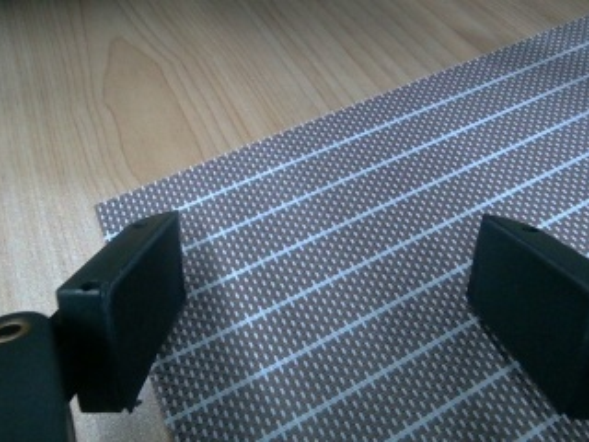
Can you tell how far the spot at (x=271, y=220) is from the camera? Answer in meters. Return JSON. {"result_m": 0.112}
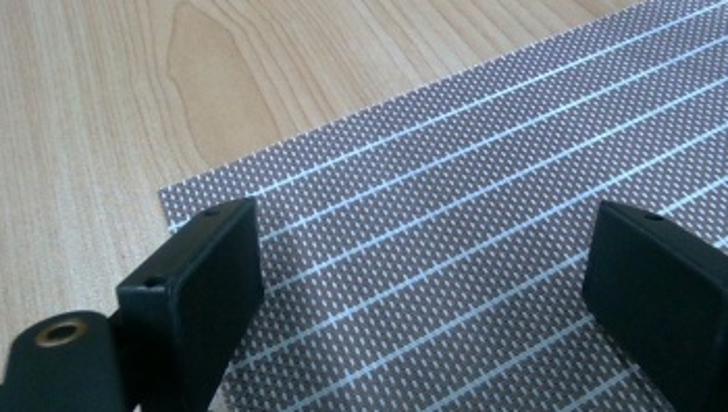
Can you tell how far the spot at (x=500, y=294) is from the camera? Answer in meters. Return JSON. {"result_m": 0.100}
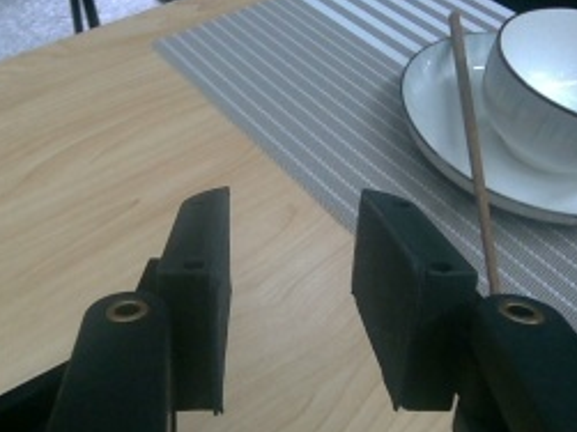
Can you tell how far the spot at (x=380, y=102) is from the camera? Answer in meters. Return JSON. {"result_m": 0.372}
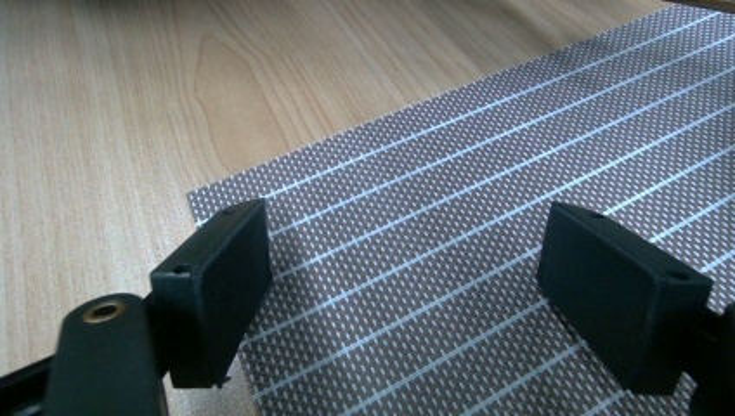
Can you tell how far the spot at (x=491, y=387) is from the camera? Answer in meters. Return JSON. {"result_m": 0.088}
